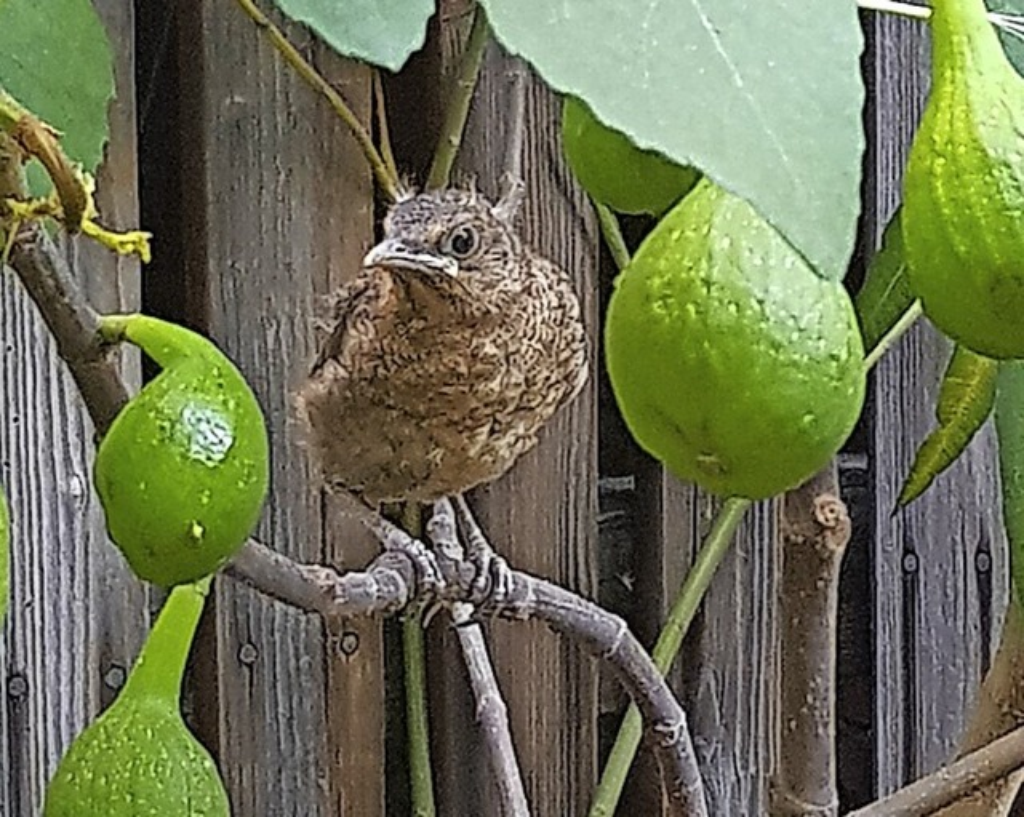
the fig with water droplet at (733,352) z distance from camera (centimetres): 50.6
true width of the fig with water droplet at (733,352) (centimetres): 4.8
